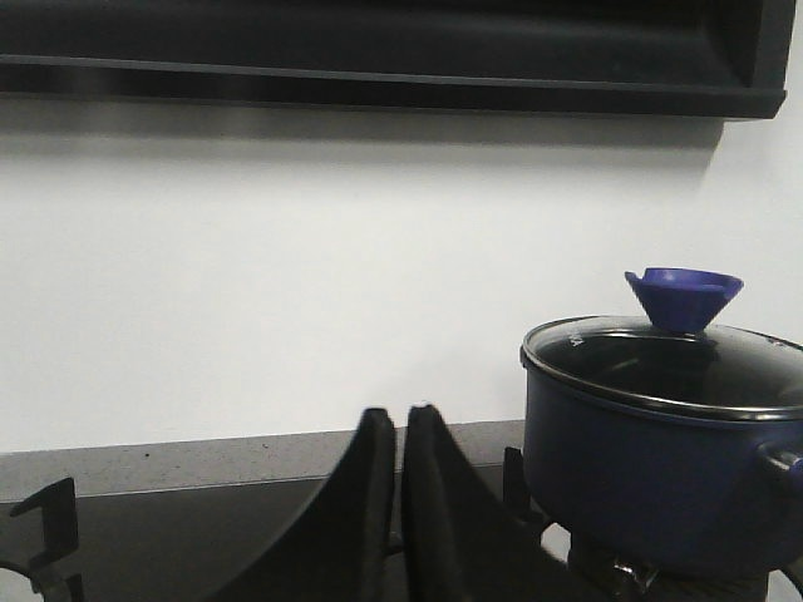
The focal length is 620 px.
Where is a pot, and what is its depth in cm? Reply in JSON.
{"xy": [665, 429], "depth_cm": 28.2}
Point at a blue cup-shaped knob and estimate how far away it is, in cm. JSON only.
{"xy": [681, 300], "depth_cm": 32.5}
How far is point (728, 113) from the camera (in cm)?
55.6
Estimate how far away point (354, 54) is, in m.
0.496
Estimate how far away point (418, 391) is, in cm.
61.4
